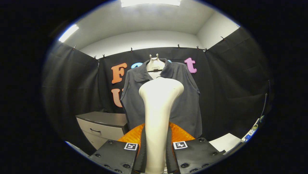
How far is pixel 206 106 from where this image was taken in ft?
3.23

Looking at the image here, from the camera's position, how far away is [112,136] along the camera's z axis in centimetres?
37.8

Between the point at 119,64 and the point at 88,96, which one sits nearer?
the point at 88,96

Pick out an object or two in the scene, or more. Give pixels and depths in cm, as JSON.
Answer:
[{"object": "shirt", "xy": [185, 96], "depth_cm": 42.0}, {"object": "pale mannequin", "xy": [155, 64], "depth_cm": 49.9}, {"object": "steamer", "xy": [159, 108], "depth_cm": 11.7}]

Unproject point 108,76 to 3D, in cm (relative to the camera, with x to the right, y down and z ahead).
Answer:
(-82.0, -27.1, 116.9)

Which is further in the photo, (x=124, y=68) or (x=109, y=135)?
(x=124, y=68)

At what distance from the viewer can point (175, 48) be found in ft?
3.93

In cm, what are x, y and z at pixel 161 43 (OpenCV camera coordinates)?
(13.2, -133.4, 166.4)

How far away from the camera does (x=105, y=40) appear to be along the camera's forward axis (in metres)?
1.71

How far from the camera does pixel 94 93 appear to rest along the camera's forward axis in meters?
1.00

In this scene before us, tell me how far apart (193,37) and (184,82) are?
2456mm

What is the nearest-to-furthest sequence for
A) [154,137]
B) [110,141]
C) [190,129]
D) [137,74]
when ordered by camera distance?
[110,141] < [154,137] < [190,129] < [137,74]

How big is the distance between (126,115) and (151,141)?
0.36 meters

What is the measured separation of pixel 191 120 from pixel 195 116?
0.04 meters

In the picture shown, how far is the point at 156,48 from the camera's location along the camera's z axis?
121.2 centimetres

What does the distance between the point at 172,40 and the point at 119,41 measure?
5.011 feet

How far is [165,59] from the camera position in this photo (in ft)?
1.56

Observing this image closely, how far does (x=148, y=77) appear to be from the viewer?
443mm
